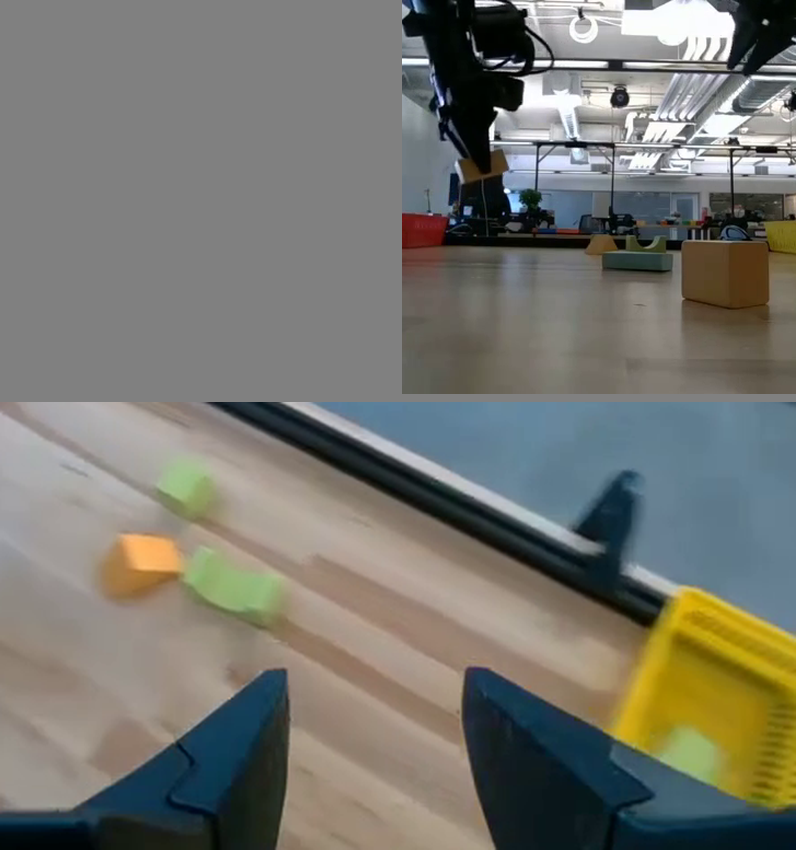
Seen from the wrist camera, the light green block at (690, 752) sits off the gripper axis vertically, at 15.7 centimetres down.
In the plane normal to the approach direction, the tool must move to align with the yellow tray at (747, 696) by 27.1 centimetres right and 14.5 centimetres down.
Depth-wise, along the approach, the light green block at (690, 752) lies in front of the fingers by 19.7 centimetres.
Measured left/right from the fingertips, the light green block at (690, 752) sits 21.0 centimetres right.
